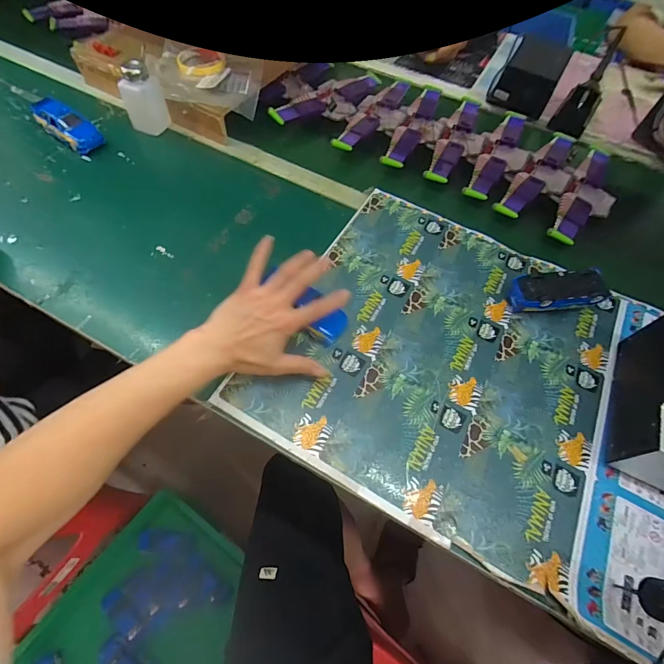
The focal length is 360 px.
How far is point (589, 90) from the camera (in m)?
0.745
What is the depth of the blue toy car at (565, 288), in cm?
52.1
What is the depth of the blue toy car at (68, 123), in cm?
62.7
